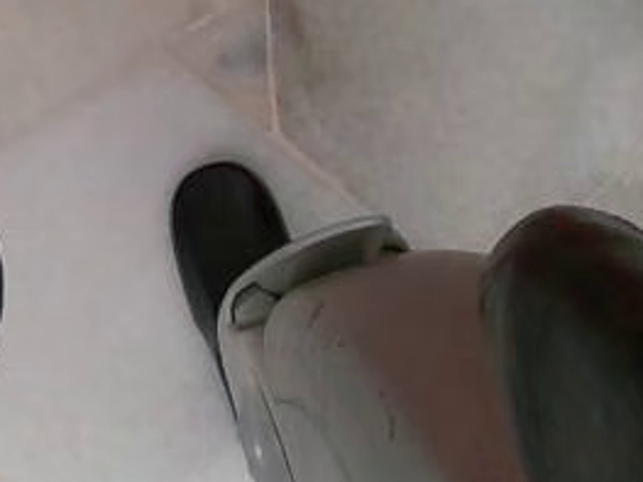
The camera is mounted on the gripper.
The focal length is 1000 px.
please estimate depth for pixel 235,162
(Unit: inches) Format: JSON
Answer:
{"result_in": 24.4}
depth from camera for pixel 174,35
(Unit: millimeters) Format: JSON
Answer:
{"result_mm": 612}
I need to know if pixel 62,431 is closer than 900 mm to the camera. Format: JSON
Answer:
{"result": true}
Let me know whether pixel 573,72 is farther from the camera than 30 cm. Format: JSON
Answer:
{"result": true}
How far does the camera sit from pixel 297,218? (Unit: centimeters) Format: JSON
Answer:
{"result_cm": 62.9}
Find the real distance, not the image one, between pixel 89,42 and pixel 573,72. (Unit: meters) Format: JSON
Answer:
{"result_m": 0.304}
